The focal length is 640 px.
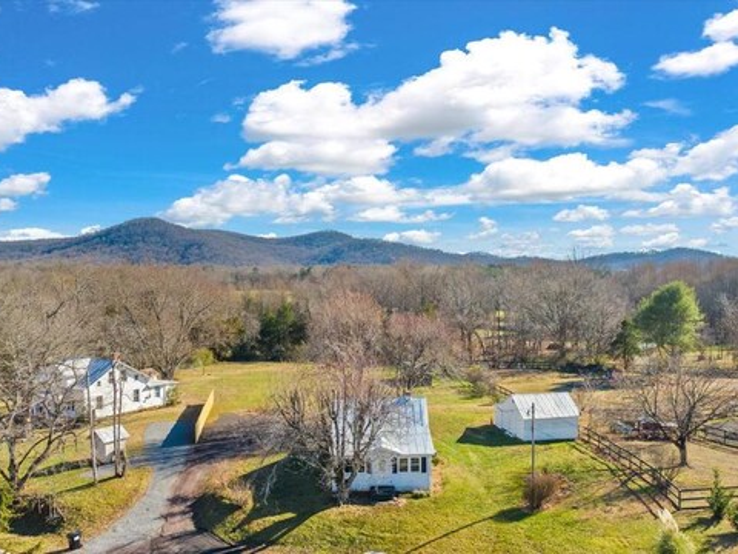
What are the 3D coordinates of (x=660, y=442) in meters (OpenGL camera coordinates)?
(17.97, -10.20, -38.63)

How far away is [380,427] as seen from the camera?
31.8 m

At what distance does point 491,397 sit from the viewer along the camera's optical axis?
5510 cm

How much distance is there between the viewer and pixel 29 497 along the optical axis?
31.6m

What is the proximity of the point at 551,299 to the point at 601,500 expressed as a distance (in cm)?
4994

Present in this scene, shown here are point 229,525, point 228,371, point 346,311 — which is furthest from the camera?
point 228,371

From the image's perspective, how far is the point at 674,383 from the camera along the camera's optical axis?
3611 cm

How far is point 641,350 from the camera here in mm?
71395

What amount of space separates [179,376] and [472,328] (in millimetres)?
35027

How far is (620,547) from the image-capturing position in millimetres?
24902

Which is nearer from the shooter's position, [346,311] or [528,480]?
[528,480]

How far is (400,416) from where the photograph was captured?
33551 millimetres

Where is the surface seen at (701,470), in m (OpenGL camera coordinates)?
(17.66, -10.25, -33.14)

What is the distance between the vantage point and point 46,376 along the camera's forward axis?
39369 mm

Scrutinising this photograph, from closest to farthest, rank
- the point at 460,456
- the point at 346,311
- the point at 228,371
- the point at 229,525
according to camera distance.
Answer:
the point at 229,525, the point at 460,456, the point at 346,311, the point at 228,371

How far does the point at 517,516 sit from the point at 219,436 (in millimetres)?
22783

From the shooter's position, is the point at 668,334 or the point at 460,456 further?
the point at 668,334

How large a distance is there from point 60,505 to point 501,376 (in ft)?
152

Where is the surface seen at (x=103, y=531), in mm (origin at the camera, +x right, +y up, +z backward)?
(-12037, -11582, -29537)

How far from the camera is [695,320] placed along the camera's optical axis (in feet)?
215

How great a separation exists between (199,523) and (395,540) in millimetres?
9496

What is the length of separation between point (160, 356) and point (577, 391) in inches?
1559

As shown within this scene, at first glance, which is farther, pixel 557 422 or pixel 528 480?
pixel 557 422
